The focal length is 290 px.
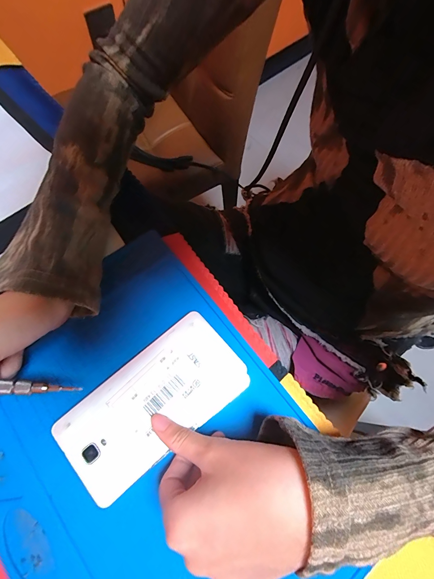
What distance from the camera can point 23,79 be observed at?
0.365 meters

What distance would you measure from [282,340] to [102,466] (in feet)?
0.971

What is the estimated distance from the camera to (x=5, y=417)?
0.225 m

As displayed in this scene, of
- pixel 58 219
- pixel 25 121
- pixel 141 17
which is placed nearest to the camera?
pixel 58 219

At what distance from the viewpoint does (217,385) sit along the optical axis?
0.759ft

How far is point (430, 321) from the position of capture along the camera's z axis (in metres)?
0.369

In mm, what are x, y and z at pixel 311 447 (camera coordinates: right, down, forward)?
(51, 84, 154)

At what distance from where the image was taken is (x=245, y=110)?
594mm

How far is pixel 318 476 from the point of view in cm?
14.0

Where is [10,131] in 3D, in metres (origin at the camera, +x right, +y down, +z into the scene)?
(-0.230, -0.176, 0.321)

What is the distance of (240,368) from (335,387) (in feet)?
0.816

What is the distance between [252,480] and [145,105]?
356mm

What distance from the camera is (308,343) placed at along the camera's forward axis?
1.373 feet

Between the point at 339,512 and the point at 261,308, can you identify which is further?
the point at 261,308

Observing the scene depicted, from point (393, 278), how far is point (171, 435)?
27.1cm

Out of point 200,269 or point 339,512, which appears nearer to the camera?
point 339,512

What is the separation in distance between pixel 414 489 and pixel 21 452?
0.261 meters

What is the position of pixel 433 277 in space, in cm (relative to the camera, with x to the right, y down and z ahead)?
(17.1, -1.0, 22.8)

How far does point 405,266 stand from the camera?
0.239m

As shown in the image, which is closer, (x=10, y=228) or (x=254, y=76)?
(x=10, y=228)

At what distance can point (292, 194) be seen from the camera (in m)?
0.406

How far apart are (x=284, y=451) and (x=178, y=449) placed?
7.5cm

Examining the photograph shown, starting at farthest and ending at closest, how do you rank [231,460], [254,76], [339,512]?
[254,76] > [231,460] > [339,512]
